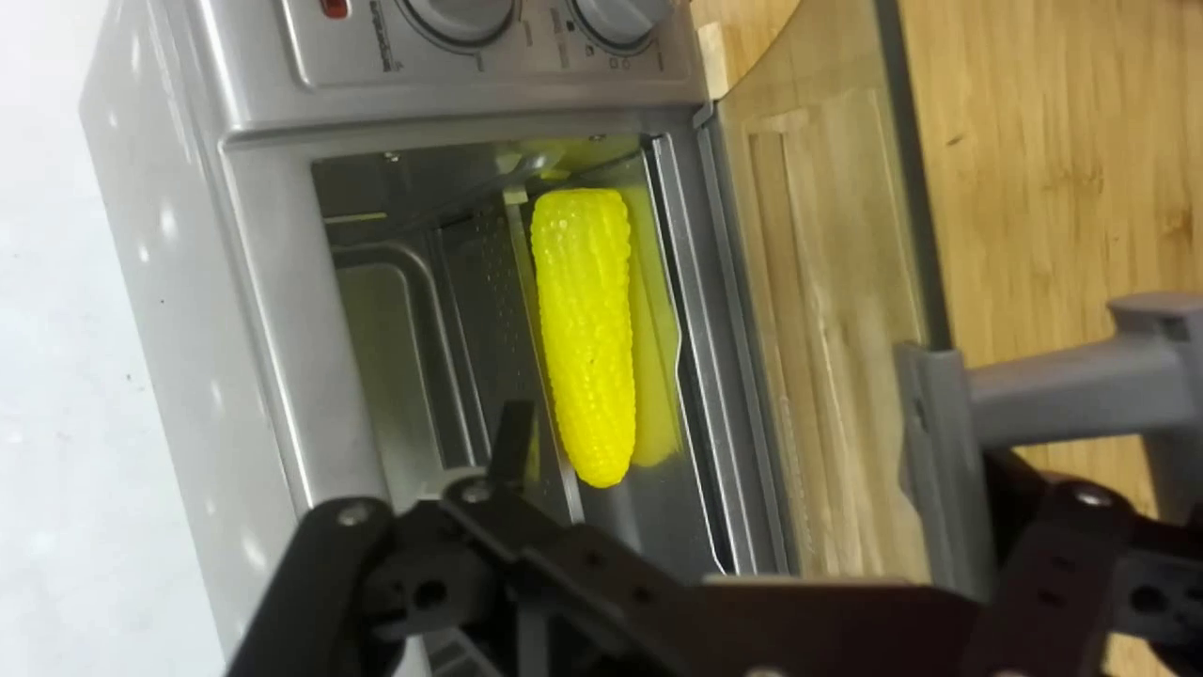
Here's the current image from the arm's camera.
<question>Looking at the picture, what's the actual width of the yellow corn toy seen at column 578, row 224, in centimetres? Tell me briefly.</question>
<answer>About 4.6 cm.</answer>
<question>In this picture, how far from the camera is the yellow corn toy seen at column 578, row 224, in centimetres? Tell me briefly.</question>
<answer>Its depth is about 32.4 cm.</answer>
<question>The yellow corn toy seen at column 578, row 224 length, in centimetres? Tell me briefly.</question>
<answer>It's 15.8 cm long.</answer>
